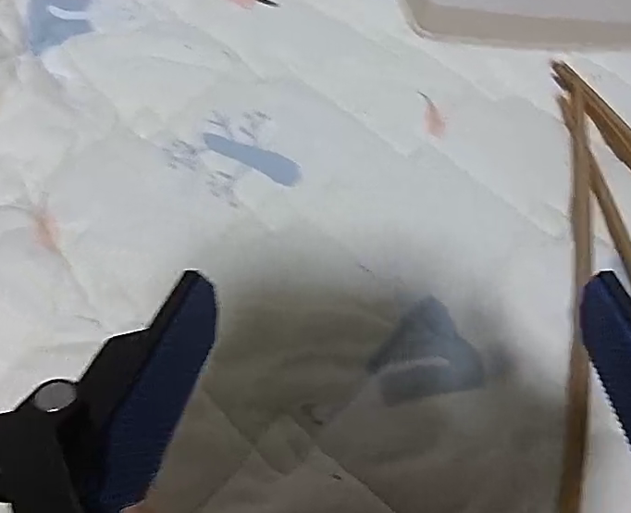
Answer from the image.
From the camera, how far is point (424, 505)? Round it.
Roughly 17 cm from the viewpoint.
Which lies at the greater depth: point (239, 306) or point (387, 495)?
I'd go with point (239, 306).
Tell me how far into the scene point (529, 152) sits, measured from the camera. Round it.
Somewhere near 27 cm.
What's the camera's distance to point (228, 199)? Round it.
It's about 23 cm away.
Could you estimate how far point (619, 249) is from the camera? Round it.
Approximately 23 cm.
From the camera, how far is point (482, 495)? Round it.
It's about 17 cm away.
